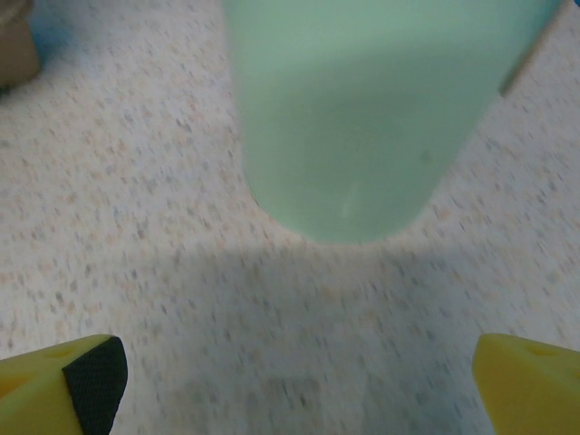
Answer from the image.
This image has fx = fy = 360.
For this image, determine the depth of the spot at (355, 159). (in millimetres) The depth is 117 millimetres.
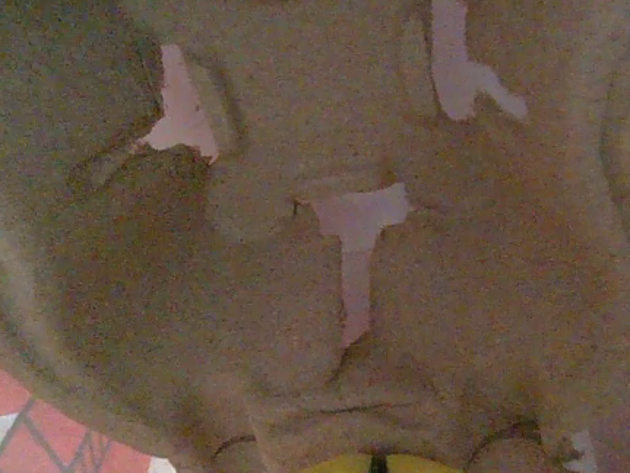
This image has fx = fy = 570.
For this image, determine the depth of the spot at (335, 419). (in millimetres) The depth is 100 millimetres.
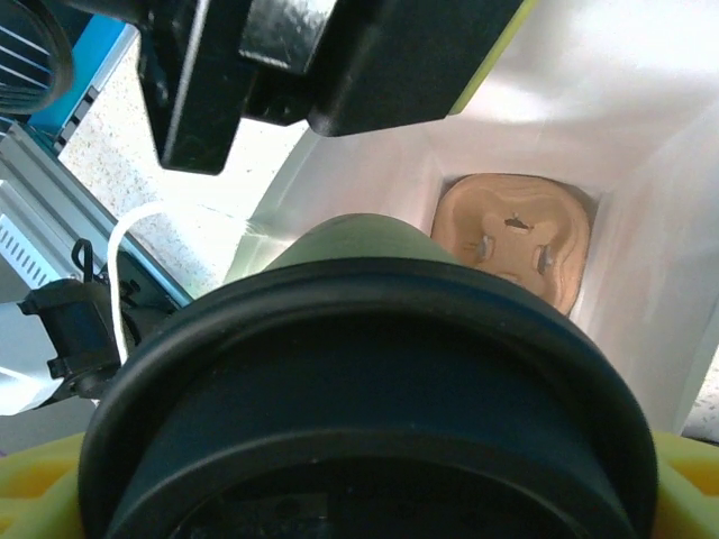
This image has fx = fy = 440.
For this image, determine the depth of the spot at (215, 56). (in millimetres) The depth is 60 millimetres.
